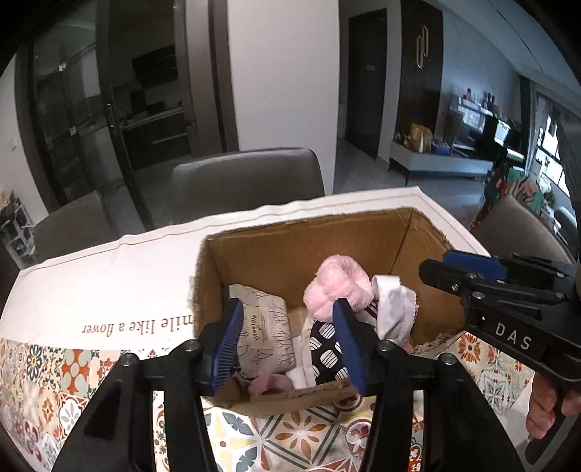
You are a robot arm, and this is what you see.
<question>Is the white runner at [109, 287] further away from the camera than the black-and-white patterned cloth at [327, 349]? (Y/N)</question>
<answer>Y.</answer>
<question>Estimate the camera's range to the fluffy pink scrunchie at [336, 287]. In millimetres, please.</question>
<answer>Somewhere near 193 millimetres.</answer>
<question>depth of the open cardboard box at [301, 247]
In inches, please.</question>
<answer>Estimated at 9.0 inches.</answer>
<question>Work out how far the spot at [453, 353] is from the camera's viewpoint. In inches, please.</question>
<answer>Estimated at 9.1 inches.</answer>
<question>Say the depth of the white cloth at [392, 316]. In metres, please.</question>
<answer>Roughly 0.201 metres from the viewpoint.</answer>
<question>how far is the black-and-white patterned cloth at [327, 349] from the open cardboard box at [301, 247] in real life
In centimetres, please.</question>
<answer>That's roughly 10.7 centimetres.</answer>
